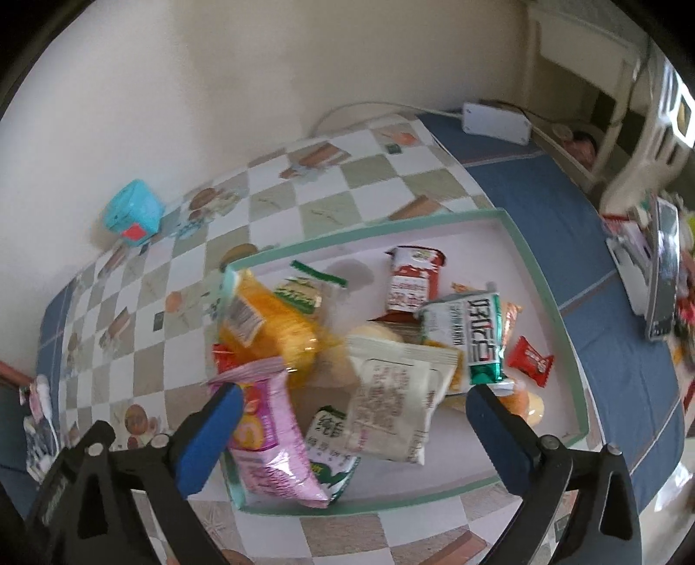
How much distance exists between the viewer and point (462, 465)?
0.170 meters

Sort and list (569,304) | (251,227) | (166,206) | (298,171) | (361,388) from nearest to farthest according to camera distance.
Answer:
1. (361,388)
2. (569,304)
3. (251,227)
4. (298,171)
5. (166,206)

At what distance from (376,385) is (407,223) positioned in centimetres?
16.1

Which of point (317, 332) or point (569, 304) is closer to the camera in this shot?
point (317, 332)

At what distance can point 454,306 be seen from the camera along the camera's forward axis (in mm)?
164

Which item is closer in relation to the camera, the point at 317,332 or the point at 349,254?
the point at 317,332

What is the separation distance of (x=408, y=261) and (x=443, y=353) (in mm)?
100

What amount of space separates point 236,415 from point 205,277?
24.3cm

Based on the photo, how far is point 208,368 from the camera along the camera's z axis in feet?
0.783

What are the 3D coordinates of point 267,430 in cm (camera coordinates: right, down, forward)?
(-4.7, 6.9, 13.2)

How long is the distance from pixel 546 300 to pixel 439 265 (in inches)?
4.22

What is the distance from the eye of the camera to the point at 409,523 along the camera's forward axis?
0.157m

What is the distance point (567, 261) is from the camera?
227 millimetres

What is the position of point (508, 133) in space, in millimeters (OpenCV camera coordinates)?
(258, -285, 317)

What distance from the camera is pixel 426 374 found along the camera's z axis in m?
0.145

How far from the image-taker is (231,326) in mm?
179

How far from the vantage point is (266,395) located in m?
0.133
